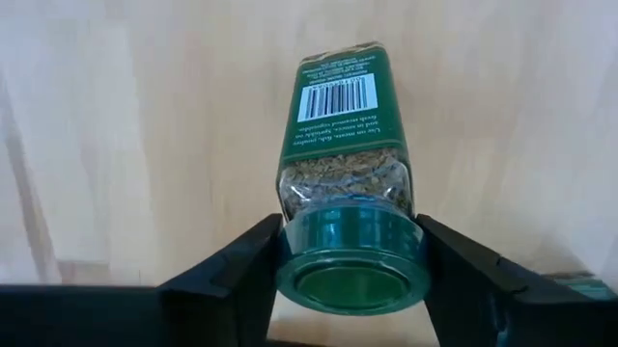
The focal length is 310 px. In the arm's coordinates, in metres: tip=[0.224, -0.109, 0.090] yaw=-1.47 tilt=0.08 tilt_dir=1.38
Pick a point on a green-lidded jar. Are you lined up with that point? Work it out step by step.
Green-lidded jar: pixel (352, 271)
Spot straight below the gripper: (340, 230)
Error right in the image ≈ 0.003 m
Error up in the image ≈ 0.007 m (measured in the arm's xy plane; from this camera angle, the point appears below the landing spot)
Image right, in the arm's axes = (cos(yaw), sin(yaw)) = (cos(-1.47), sin(-1.47)) = (0.101, -0.995)
Image up, in the arm's axes = (-sin(yaw), cos(yaw)) = (0.995, 0.101)
Move = error right × image right + error up × image up = 0.003 × (0.101, -0.995) + 0.007 × (0.995, 0.101) = (0.007, -0.002) m
New position = tip + move = (0.224, -0.109) + (0.007, -0.002) = (0.231, -0.111) m
Length of the move = √(0.007² + (-0.002)²) = 0.007 m
Lined up (within 0.02 m)? 0.007 < 0.02, so yes
